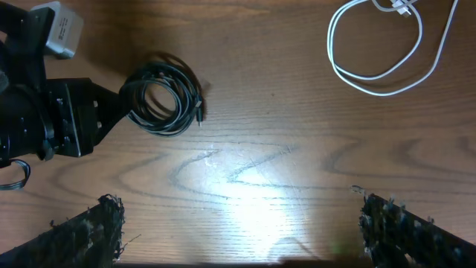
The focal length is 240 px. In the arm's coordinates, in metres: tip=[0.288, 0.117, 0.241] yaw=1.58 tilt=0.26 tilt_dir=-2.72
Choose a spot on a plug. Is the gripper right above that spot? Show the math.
Plug: pixel (404, 11)
Going straight down, the gripper lands at: (255, 124)
Gap right in the picture ≈ 0.175 m
Gap up in the picture ≈ 0.143 m
Picture right, in the arm's axes = (cos(yaw), sin(yaw)) = (cos(1.58), sin(1.58)) = (-0.009, 1.000)
Picture up, in the arm's axes = (-sin(yaw), cos(yaw)) = (-1.000, -0.009)
Move = gap right · picture right + gap up · picture up = 0.175 · (-0.009, 1.000) + 0.143 · (-1.000, -0.009) = (-0.145, 0.174) m
Goal = tip + move = (0.288, 0.117) + (-0.145, 0.174) = (0.143, 0.291) m
Length of the move = √((-0.145)² + 0.174²) = 0.226 m
Lined up (within 0.02 m)? 0.226 ≥ 0.02, so no
